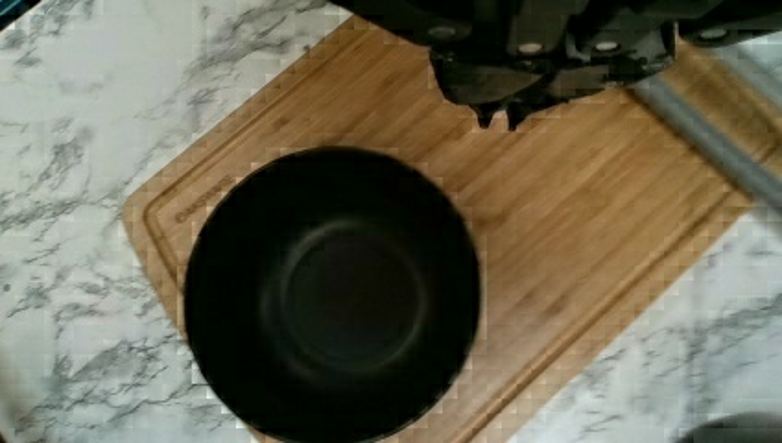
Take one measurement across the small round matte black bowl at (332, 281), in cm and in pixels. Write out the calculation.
Real size ≈ 16.6 cm
Edge pixels: (185, 295), (478, 295)
Size in pixels = 478 - 185 = 293 px
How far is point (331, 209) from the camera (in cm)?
38.9
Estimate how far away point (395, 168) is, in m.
0.344
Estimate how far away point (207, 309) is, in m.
0.333
